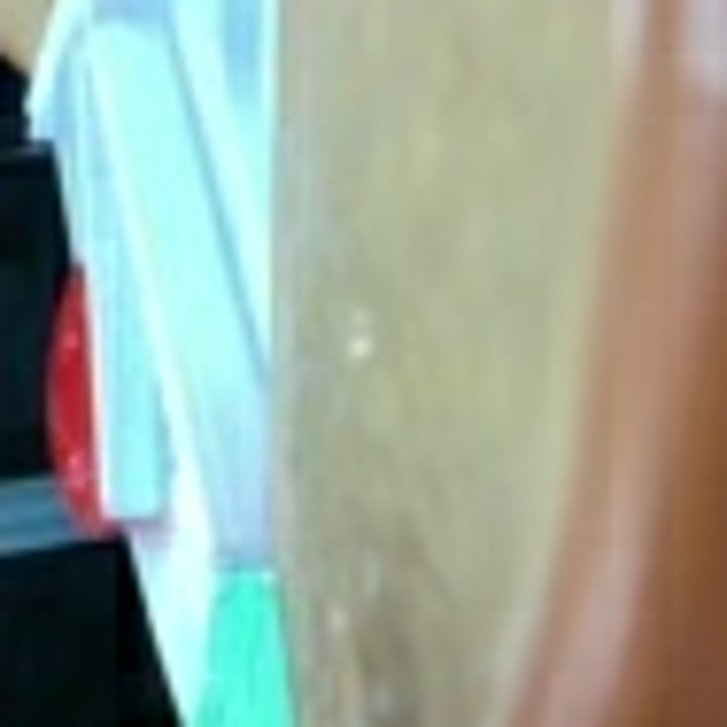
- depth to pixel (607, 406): 3.1 cm
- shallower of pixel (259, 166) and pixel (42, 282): pixel (259, 166)
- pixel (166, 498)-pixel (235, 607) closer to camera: pixel (235, 607)
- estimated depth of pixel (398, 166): 5.3 cm
